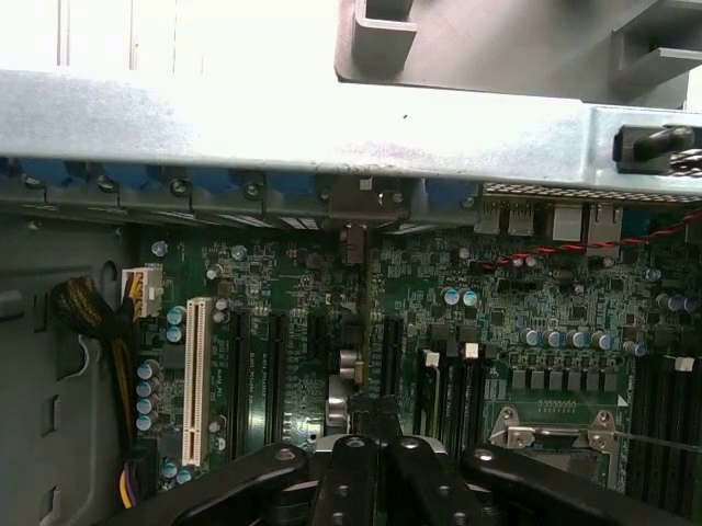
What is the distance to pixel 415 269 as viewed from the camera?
0.233 meters

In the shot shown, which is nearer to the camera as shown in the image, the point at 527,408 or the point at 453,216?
the point at 453,216

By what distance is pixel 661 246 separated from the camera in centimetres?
23.9

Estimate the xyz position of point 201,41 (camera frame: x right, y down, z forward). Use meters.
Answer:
(-0.083, -0.126, 0.238)

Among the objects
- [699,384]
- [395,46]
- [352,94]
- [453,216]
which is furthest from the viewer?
[699,384]

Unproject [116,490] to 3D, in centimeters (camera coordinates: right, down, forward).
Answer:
(-12.2, 11.7, 22.4)

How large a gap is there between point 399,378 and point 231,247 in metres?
0.114

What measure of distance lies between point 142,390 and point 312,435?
0.092 m

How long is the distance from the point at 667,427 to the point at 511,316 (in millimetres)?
112

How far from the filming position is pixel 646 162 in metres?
0.084

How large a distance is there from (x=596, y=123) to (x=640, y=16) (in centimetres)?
20.9

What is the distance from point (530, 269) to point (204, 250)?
6.88 inches

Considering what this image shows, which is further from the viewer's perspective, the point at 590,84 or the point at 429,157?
the point at 590,84

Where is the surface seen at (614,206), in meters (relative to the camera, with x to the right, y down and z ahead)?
(0.128, -0.030, 0.206)

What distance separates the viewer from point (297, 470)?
10.0 cm

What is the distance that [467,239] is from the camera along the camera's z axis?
0.232 meters

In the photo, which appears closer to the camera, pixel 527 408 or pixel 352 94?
pixel 352 94

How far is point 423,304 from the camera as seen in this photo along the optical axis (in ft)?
0.768

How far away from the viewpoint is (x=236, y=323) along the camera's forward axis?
0.225m

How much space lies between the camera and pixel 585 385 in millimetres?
236

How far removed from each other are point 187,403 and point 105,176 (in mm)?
140

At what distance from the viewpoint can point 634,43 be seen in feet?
0.785

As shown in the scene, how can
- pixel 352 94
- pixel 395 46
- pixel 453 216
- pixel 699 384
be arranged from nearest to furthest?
pixel 352 94, pixel 453 216, pixel 395 46, pixel 699 384
